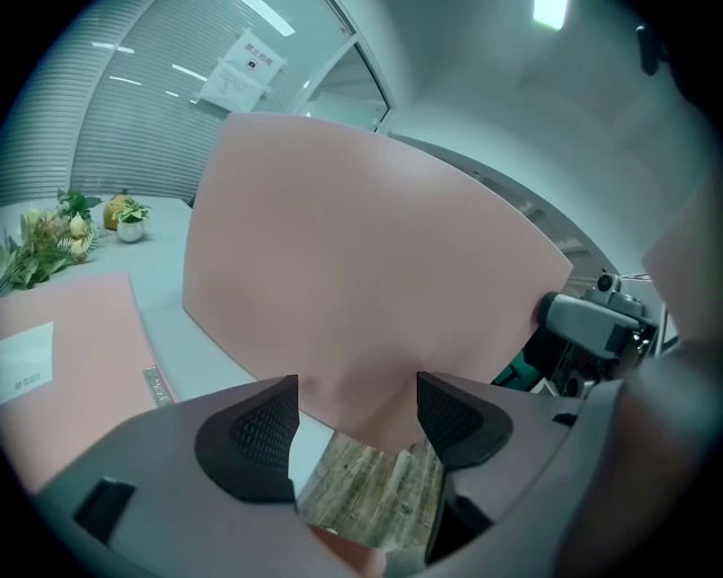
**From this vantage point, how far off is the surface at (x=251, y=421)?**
About 47 millimeters.

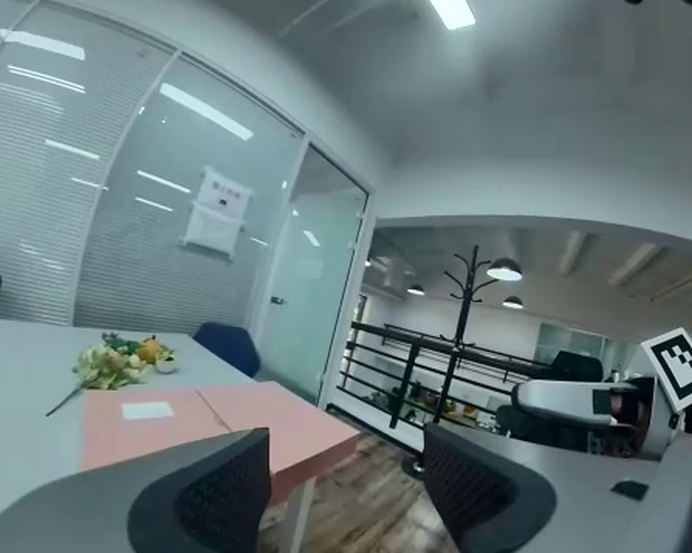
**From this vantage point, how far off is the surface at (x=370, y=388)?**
About 2201 millimeters.

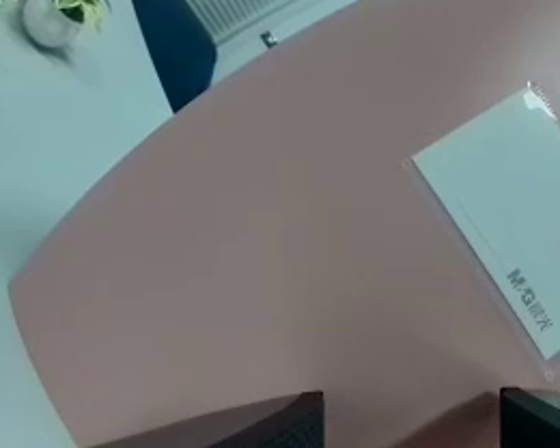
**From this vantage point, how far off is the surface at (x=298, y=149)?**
About 97 millimeters.

